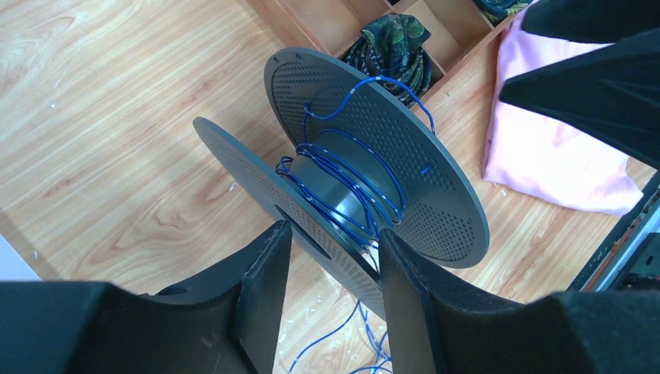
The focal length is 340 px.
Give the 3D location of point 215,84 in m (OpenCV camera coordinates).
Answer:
(-0.116, -0.102, 0.322)

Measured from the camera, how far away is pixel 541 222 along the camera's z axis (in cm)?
41.1

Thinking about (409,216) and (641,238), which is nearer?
(409,216)

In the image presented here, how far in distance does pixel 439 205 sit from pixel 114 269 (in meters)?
0.28

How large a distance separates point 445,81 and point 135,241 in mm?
327

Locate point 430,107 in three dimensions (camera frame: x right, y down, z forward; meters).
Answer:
(0.107, -0.094, 0.383)

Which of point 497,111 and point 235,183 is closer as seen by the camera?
point 235,183

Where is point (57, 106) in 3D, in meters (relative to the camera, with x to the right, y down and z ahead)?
(-0.240, -0.072, 0.286)

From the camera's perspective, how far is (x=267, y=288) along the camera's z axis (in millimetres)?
101

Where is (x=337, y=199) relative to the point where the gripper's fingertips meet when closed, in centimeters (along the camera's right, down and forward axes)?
(0.1, -1.4, 3.2)

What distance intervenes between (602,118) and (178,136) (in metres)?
0.31

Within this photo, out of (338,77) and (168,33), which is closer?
(338,77)

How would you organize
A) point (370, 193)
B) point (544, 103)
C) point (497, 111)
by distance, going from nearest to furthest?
point (544, 103), point (370, 193), point (497, 111)

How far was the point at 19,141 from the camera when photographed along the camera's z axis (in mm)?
277

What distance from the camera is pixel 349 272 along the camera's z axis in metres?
0.17

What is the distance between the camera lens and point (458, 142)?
38.9cm

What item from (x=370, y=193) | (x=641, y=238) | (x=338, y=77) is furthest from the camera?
(x=641, y=238)

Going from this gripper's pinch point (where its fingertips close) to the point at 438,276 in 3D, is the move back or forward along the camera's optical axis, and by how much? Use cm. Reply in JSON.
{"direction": "back", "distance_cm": 5.9}

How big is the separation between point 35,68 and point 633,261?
700 mm

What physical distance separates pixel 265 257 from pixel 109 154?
0.27 meters

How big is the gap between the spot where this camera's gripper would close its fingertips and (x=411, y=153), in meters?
0.05

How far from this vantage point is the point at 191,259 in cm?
30.4

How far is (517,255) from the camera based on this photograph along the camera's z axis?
15.65 inches

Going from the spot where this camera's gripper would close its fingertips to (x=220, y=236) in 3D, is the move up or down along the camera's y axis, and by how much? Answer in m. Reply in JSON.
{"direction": "down", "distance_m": 0.024}

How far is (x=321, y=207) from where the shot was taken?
7.00 inches

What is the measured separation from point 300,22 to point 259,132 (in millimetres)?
108

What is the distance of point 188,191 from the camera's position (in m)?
0.31
